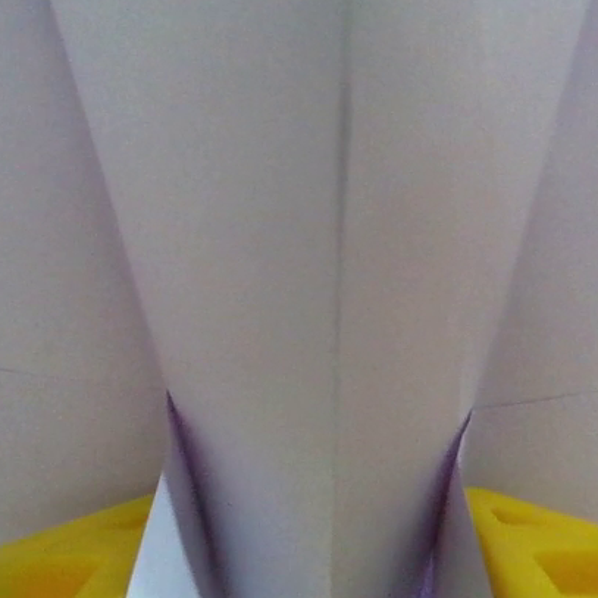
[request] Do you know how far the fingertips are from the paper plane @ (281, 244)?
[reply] 5.0 centimetres.
